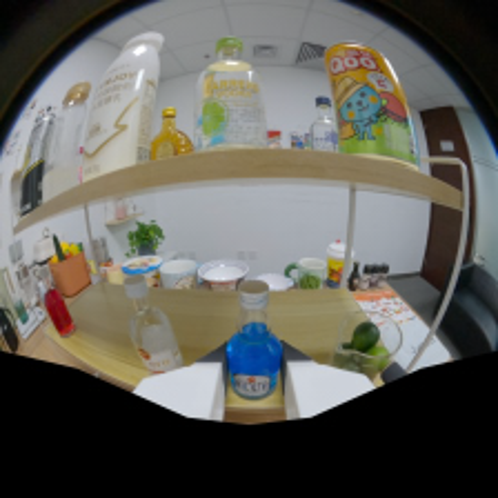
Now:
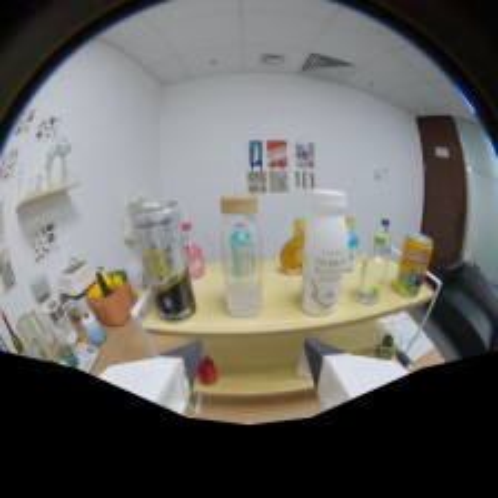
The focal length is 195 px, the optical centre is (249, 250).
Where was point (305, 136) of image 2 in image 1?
[301, 127]
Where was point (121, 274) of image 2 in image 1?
[79, 244]
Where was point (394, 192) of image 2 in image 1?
hidden
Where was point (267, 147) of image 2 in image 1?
hidden
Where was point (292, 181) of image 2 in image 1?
hidden
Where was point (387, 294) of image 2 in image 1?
hidden
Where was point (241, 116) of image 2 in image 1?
hidden
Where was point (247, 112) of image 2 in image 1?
hidden
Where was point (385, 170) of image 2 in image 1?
hidden
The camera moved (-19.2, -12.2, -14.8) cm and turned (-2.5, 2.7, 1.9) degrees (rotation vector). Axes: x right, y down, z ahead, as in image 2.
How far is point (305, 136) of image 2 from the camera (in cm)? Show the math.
Same point in image 1: (301, 127)
Lens distortion: too large to triangulate
Estimated depth ≈ 173.0 cm
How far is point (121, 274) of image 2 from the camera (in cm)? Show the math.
Same point in image 1: (79, 244)
Lens distortion: too large to triangulate
Estimated depth ≈ 70.0 cm
